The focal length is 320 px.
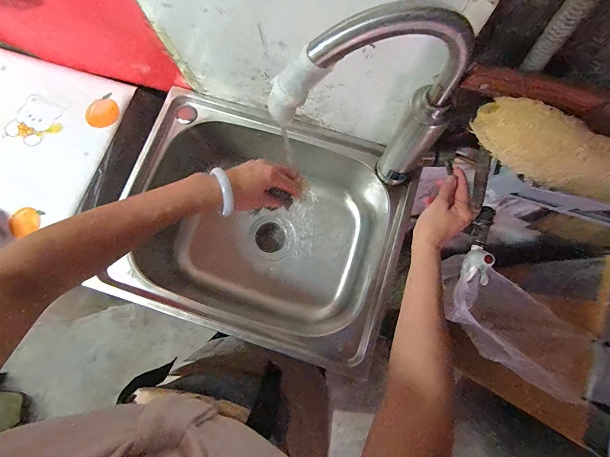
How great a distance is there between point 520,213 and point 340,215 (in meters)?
0.374

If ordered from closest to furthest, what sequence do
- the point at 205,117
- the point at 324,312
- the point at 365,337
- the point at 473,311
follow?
the point at 365,337
the point at 205,117
the point at 324,312
the point at 473,311

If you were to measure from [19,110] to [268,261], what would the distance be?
1.896 ft

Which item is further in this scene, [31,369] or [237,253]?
[31,369]

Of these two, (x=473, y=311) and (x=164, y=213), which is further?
(x=473, y=311)

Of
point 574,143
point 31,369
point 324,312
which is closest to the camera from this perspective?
point 574,143

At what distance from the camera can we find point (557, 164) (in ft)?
0.970

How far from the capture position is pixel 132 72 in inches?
23.96

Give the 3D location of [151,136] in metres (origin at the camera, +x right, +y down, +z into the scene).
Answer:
(-0.285, -0.171, 0.589)

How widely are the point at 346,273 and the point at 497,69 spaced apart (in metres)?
0.465

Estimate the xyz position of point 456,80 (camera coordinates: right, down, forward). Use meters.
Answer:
(0.151, -0.148, 0.317)

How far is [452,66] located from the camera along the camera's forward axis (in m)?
0.299

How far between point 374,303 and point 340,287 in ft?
0.525

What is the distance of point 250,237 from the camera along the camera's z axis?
750 millimetres

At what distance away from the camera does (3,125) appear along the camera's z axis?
0.617 meters

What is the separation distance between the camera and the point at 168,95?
0.596 metres

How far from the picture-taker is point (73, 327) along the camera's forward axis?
50.23 inches

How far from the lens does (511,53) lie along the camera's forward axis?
30.1 cm

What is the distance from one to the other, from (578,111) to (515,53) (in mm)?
97

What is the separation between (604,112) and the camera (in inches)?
12.52

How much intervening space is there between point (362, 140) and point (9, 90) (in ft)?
2.317

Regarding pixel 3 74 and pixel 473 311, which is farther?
pixel 473 311

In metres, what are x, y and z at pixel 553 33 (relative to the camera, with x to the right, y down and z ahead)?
(0.210, -0.164, 0.268)
